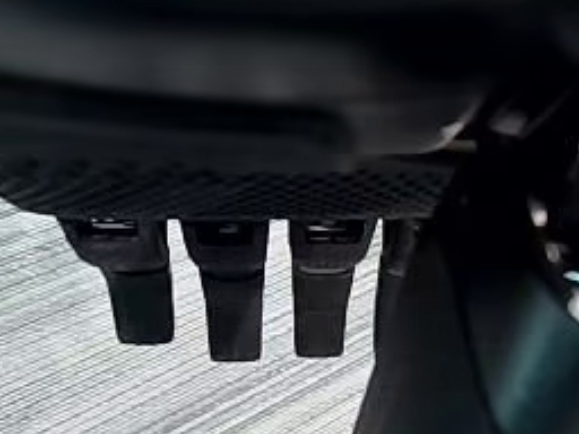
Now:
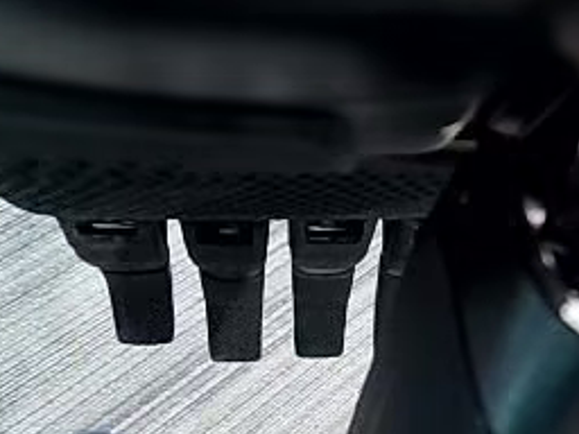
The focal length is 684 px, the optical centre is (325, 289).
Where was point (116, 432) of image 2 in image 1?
out of view
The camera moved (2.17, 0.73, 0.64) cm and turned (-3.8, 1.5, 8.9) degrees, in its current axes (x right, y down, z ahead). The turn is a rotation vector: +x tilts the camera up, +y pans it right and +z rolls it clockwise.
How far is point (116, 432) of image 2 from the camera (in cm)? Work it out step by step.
In image 1: out of view, so can't triangulate
Depth ≈ 58.8 cm
